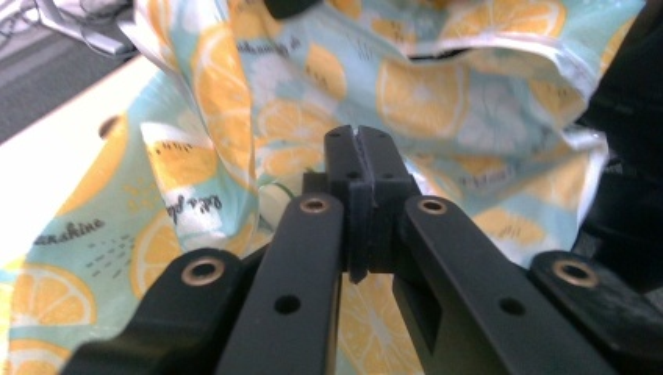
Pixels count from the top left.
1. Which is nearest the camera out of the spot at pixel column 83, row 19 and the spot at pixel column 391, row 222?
spot at pixel column 391, row 222
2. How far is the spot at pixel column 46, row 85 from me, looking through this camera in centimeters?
127
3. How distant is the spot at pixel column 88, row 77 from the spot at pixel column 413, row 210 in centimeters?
164
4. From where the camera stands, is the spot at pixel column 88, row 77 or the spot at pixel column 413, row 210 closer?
spot at pixel column 413, row 210
